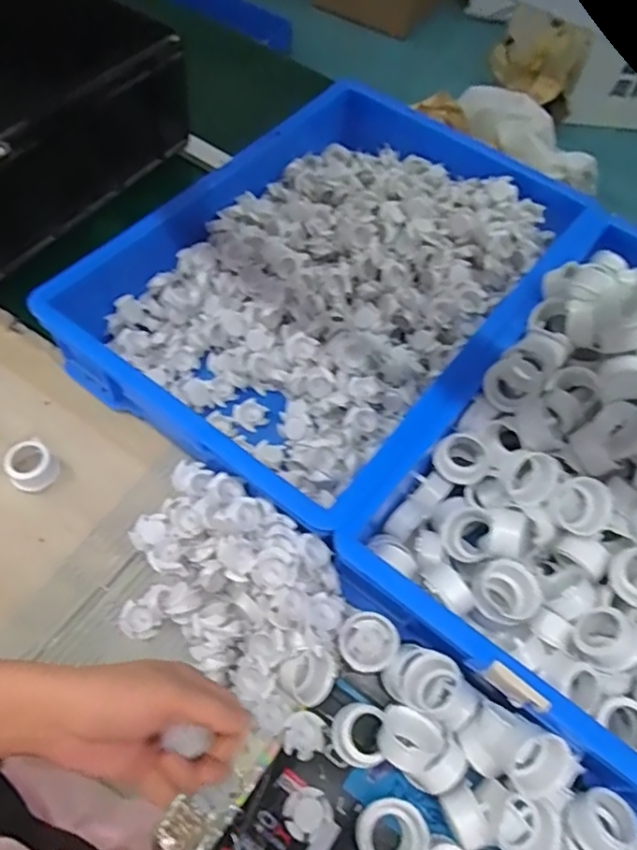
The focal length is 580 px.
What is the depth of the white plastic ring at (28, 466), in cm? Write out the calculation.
Edges: (12, 445), (48, 488)
True span ≈ 6.2 cm
Span in the image = sqrt((48 - 12)^2 + (488 - 445)^2) = 56 px
Depth = focal length * true span / span in the image = 580 * 6.2 / 56 = 64.2 cm
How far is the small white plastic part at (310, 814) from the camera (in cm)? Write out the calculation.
Edges: (286, 829), (323, 793)
True span ≈ 4.5 cm
Span in the image = sqrt((323 - 286)^2 + (829 - 793)^2) = 52 px
Depth = focal length * true span / span in the image = 580 * 4.5 / 52 = 50.2 cm
